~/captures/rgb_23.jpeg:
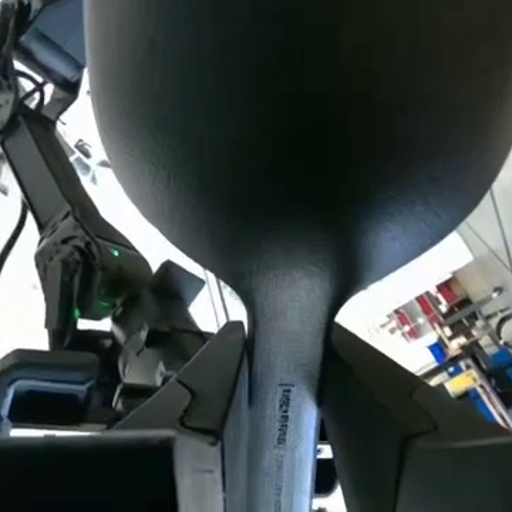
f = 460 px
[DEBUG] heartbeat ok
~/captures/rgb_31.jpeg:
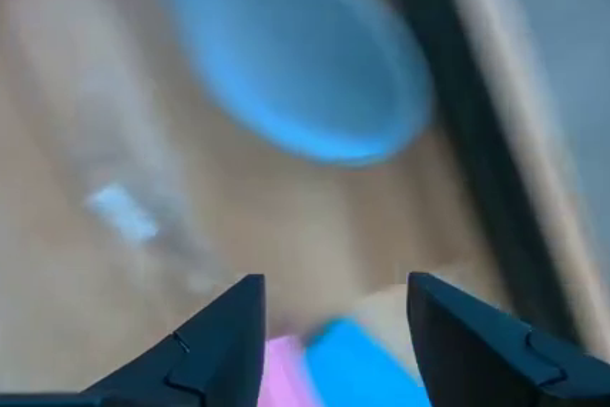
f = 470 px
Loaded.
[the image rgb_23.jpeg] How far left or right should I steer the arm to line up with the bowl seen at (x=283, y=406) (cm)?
0.2 left
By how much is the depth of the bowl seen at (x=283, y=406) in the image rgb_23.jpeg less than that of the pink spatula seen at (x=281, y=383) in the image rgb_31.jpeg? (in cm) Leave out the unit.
8.4
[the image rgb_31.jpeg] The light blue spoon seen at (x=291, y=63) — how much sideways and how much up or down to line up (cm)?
1.4 left, then 4.9 up
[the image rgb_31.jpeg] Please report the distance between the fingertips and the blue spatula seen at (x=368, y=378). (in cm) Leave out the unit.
7.9
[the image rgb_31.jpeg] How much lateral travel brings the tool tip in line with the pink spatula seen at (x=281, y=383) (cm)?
1.8 left
